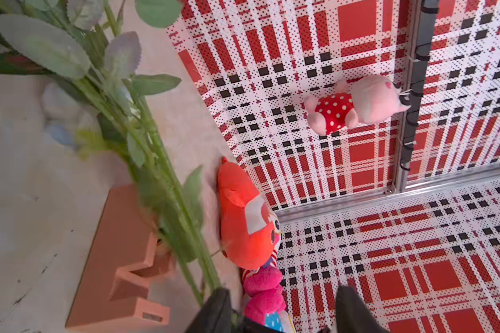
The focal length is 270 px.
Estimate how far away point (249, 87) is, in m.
0.604
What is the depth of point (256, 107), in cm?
64.2
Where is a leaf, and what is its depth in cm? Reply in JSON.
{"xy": [38, 39], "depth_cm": 15.4}
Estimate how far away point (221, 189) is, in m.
0.502
